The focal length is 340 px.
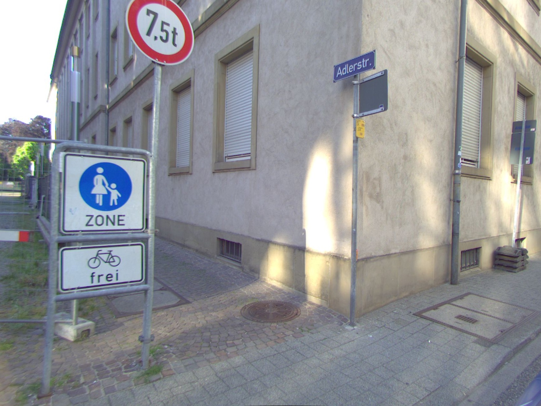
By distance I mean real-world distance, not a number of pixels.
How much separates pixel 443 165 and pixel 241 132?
367cm

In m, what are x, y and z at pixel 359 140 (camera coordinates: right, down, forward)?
(1.08, -0.73, 4.00)

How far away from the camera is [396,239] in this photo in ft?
15.0

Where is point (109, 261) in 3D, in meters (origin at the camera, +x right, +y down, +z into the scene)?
(-3.38, 1.18, 7.25)

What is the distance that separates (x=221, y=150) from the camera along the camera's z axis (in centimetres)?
707

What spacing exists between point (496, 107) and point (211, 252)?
654cm

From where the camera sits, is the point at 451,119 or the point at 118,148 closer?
the point at 451,119

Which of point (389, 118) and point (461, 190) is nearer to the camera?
point (389, 118)

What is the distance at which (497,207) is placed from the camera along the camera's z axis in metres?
6.84

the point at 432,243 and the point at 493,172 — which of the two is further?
the point at 493,172

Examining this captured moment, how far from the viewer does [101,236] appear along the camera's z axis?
35.3 feet

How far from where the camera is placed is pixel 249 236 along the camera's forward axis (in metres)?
5.96

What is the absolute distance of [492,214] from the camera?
6.68m

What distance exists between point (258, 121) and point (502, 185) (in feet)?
17.5

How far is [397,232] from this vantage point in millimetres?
4546

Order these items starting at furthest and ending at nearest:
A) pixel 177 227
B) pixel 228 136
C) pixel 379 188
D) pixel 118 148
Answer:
pixel 118 148
pixel 177 227
pixel 228 136
pixel 379 188

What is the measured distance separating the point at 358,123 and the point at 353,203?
89cm

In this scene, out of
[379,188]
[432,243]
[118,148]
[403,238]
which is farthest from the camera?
[118,148]

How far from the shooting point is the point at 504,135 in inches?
274

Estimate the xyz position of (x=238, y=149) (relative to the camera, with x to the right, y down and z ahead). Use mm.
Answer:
(-624, -1031, 6690)

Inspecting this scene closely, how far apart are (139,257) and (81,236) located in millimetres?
4585

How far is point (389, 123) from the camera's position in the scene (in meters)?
4.35

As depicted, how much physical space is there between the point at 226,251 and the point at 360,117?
406 cm
